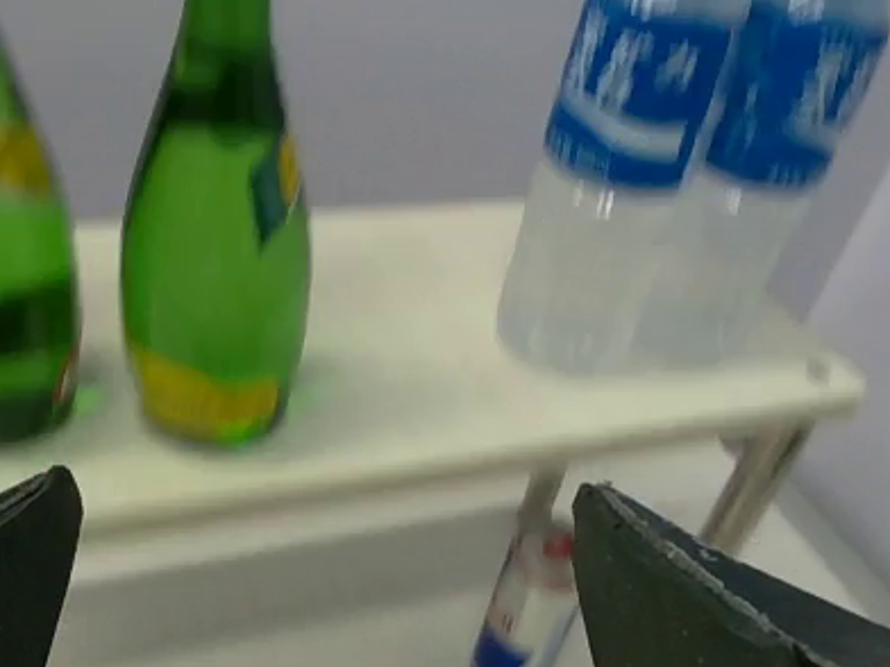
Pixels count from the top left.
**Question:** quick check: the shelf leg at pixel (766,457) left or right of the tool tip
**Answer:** Looks like right.

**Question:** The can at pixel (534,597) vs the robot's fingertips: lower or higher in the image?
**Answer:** In the image, the can at pixel (534,597) appears lower than the robot's fingertips.

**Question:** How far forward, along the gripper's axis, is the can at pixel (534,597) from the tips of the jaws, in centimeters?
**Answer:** 16.0 cm or so.

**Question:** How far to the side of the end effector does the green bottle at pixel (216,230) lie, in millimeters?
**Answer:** Probably 41 mm left.

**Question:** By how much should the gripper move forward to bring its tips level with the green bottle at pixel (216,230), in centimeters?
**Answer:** Approx. 13.9 cm.

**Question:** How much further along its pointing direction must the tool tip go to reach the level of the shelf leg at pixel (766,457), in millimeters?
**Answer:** Looks like 192 mm.

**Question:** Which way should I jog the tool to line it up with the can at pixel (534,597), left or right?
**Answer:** Right, judging by the image.

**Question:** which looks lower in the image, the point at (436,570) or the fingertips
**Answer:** The point at (436,570) is lower in the image.

